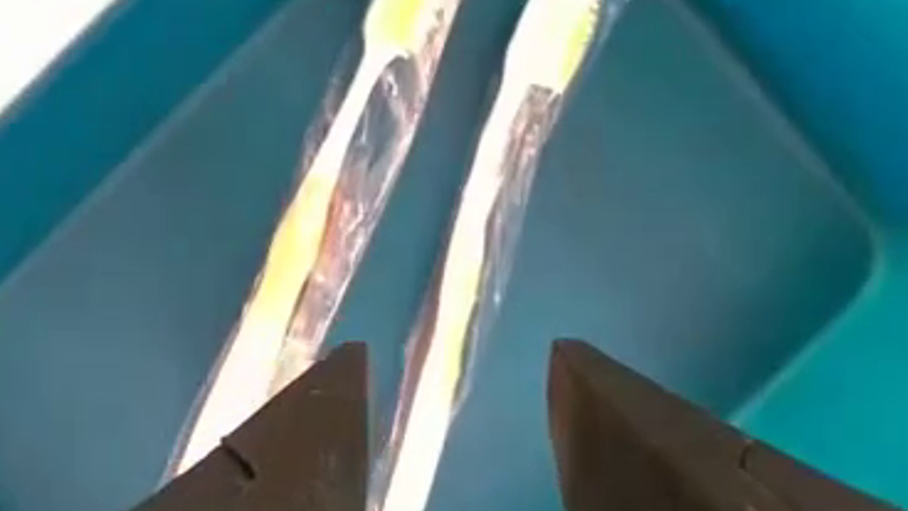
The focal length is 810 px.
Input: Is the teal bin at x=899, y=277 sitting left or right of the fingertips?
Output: Right, judging by the image.
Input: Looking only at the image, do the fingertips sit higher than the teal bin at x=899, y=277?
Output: No.
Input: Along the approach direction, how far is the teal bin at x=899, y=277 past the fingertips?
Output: That'd be 4.2 in.
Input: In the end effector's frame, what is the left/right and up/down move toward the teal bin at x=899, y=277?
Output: It's 5.0 in to the right and 1.1 in down.
